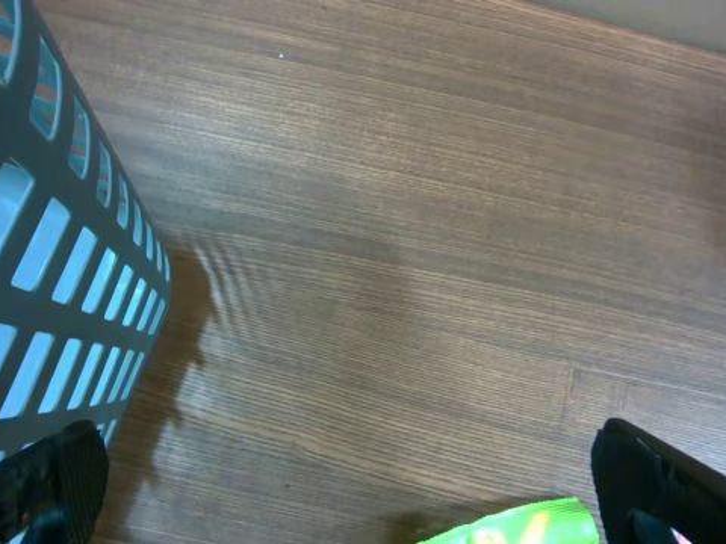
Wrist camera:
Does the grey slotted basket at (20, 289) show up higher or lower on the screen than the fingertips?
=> The grey slotted basket at (20, 289) is higher in the image.
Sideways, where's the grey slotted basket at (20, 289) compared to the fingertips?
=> Roughly 9.0 centimeters left for the grey slotted basket.
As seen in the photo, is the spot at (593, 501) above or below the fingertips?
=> The spot at (593, 501) appears below the fingertips in the photo.
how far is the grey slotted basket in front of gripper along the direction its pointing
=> 4.8 centimeters along the approach axis.
